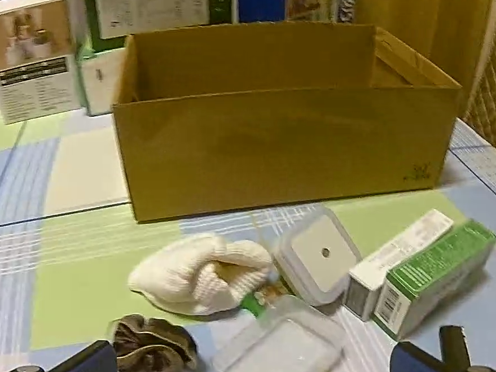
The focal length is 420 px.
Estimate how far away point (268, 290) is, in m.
0.327
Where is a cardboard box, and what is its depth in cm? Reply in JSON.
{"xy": [229, 117], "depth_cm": 34.0}
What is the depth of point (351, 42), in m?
0.516
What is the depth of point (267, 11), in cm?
57.5
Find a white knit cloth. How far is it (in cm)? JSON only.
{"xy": [204, 272], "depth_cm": 29.8}
